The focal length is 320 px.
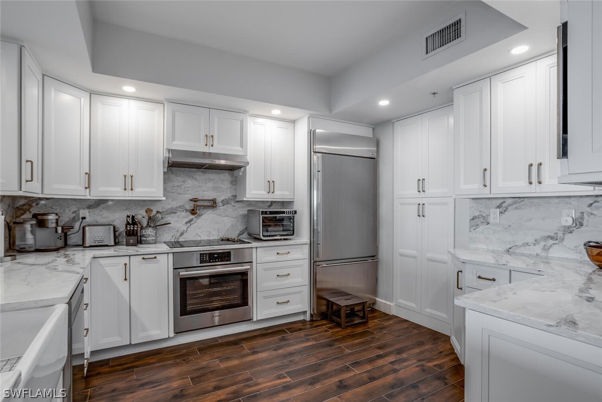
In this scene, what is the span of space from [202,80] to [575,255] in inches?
131

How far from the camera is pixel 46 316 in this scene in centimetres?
138

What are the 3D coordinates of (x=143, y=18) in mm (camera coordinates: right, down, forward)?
(-1252, -1451, 2574)

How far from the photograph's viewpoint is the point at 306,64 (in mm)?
3406

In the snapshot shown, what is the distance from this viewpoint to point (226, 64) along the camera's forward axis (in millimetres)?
3139

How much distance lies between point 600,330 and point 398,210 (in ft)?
9.96

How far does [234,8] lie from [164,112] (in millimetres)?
1311

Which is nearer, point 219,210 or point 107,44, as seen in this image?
point 107,44

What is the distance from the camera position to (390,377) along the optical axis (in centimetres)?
245

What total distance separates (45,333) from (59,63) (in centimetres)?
230

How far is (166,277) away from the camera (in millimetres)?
2982

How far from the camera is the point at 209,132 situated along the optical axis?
11.1ft

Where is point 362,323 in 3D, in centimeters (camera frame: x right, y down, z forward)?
(69, 136, 358)

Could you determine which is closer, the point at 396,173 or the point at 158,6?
the point at 158,6

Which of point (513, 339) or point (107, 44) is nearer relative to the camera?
point (513, 339)

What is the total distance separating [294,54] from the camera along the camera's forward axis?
10.4ft

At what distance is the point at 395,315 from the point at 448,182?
66.9 inches

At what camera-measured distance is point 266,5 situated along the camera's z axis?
7.88ft

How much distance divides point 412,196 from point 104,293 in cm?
322

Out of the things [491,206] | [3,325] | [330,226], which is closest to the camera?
[3,325]

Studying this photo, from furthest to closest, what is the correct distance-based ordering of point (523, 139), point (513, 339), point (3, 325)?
point (523, 139) > point (3, 325) > point (513, 339)

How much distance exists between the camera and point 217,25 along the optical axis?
267cm

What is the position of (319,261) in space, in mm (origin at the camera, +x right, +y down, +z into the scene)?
(208, 701, 3730)
